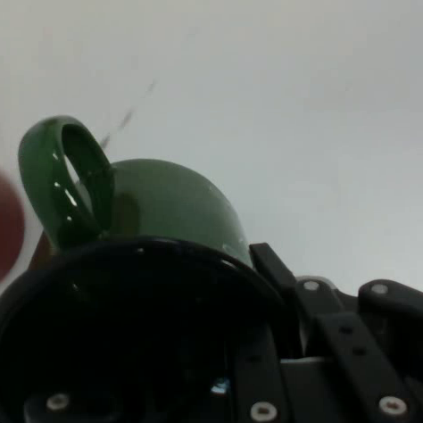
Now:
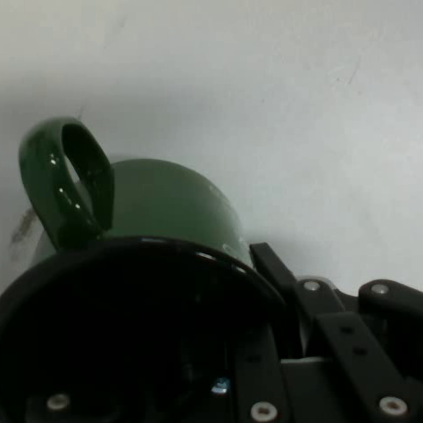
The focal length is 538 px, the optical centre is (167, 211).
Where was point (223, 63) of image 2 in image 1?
[253, 70]
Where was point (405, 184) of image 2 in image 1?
[371, 175]
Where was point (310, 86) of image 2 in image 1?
[311, 94]
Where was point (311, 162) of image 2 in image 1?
[304, 148]
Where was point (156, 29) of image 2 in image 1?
[213, 42]
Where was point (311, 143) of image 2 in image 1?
[305, 134]
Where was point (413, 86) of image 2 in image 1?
[387, 107]
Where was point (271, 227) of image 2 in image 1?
[266, 189]
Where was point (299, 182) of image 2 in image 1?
[292, 160]
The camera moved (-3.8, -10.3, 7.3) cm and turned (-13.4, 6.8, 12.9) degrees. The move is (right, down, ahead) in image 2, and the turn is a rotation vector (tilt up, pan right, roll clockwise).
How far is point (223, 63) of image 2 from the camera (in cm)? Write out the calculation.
Same point in image 1: (253, 70)
Lens distortion: small
Corrected for the turn = (253, 70) rotated by (13.4, -6.8, -12.9) degrees = (142, -84)
Disparity in y = -84 - 63 = -147 px
Pixels from centre = -84 - 211 = -295 px
Depth = (focal length × move down - pixels from centre × move ahead) / disparity = (538 × (-10.3) - (-295) × 7.3) / (-147) = (-5541.4 - (-2153.5)) / (-147) = -3387.9 / (-147) = 23.0 cm
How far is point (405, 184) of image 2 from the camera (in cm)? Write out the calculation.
Same point in image 1: (371, 175)
Lens distortion: small
Corrected for the turn = (371, 175) rotated by (13.4, -6.8, -12.9) degrees = (282, 10)
Disparity in y = 10 - 184 = -174 px
Pixels from centre = 10 - 211 = -201 px
Depth = (focal length × move down - pixels from centre × move ahead) / disparity = (538 × (-10.3) - (-201) × 7.3) / (-174) = (-5541.4 - (-1467.3)) / (-174) = -4074.1 / (-174) = 23.4 cm
